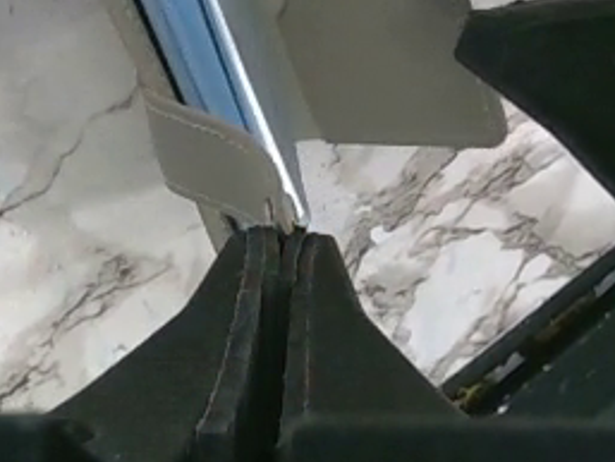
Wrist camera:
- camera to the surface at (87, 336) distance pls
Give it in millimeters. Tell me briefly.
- The surface at (87, 336) lies at roughly 271 millimeters from the camera.
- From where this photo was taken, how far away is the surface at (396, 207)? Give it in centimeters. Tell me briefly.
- The camera sees the surface at (396, 207) at a depth of 31.7 centimeters.
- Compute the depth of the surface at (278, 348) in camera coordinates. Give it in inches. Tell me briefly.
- In this image, the depth of the surface at (278, 348) is roughly 4.0 inches.
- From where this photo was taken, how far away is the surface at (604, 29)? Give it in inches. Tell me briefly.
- The z-distance from the camera to the surface at (604, 29) is 6.7 inches.
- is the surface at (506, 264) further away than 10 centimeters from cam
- yes
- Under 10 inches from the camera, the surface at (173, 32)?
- yes
